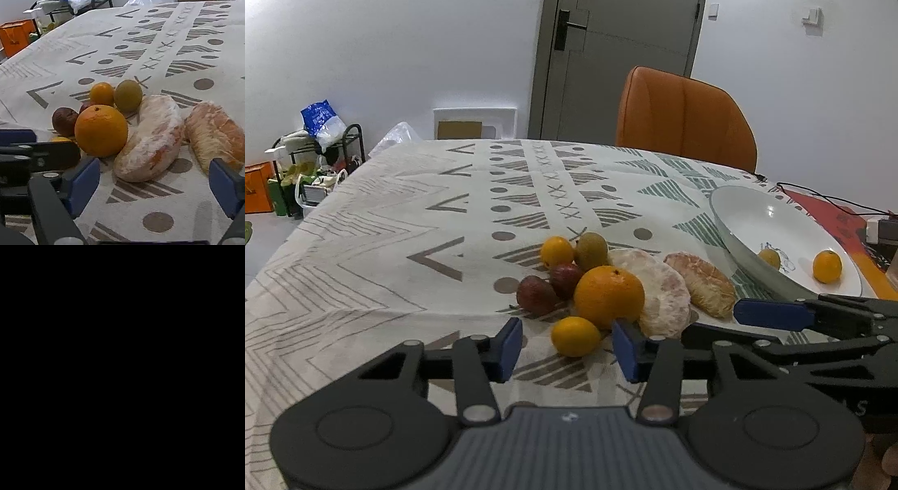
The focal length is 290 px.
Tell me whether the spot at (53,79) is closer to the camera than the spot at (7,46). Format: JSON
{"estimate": true}
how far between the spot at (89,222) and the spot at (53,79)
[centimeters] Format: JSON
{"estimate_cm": 20.6}
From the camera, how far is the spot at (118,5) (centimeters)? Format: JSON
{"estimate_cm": 183.7}
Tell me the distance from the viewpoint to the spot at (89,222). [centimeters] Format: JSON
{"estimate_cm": 17.6}
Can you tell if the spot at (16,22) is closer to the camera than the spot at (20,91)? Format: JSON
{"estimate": false}
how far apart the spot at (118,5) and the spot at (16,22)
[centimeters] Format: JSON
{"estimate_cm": 107.1}
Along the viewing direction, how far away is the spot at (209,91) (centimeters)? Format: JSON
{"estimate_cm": 24.4}
